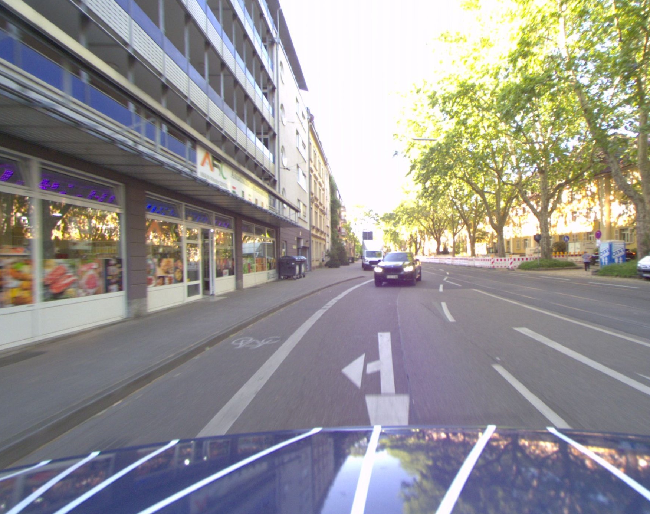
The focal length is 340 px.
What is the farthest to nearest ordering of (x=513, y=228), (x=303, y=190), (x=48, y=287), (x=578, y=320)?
(x=513, y=228) > (x=303, y=190) > (x=578, y=320) > (x=48, y=287)

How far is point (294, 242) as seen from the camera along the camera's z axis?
83.4 ft

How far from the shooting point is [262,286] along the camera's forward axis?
57.4ft

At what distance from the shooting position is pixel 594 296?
11.0 m

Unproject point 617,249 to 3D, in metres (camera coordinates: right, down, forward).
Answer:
(20.76, -0.55, 20.87)

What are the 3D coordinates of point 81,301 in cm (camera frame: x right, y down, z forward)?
(-440, 82, 711)

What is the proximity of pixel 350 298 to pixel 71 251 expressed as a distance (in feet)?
27.9

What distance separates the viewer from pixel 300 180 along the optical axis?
1120 inches

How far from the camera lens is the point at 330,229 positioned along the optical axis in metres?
51.3

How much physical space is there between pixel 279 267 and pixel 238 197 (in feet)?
33.6

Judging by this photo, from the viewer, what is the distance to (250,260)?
1637 cm

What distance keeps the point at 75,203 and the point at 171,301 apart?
3.18m

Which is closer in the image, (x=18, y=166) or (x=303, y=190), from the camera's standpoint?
(x=18, y=166)

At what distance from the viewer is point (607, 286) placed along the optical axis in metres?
14.5

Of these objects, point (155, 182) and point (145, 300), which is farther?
point (145, 300)

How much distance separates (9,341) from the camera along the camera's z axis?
19.3 feet

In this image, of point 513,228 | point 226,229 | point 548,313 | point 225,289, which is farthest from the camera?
point 513,228

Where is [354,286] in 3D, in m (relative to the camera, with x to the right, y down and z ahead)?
(1.75, 1.57, 17.83)

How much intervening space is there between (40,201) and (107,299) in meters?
2.25

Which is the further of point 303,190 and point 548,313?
point 303,190

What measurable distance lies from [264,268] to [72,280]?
457 inches

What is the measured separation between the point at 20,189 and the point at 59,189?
94 centimetres

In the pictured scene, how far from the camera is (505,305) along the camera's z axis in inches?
399
